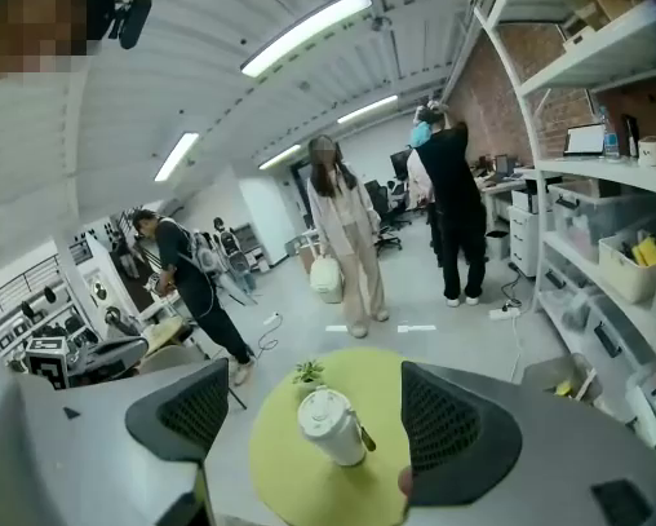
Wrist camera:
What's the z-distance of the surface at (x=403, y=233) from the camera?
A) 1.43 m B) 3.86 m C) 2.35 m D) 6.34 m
B)
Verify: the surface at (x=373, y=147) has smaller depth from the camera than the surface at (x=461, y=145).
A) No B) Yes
A)
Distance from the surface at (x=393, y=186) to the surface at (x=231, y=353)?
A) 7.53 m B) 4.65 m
B)
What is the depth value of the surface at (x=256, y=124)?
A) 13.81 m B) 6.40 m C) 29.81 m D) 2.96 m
D)
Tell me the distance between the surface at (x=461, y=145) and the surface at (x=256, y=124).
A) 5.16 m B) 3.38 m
B)
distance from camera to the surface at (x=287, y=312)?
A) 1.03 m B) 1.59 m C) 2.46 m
C)
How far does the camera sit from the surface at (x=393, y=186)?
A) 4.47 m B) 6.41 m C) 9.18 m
A)
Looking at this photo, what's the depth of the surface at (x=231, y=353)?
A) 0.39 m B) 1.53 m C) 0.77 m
B)
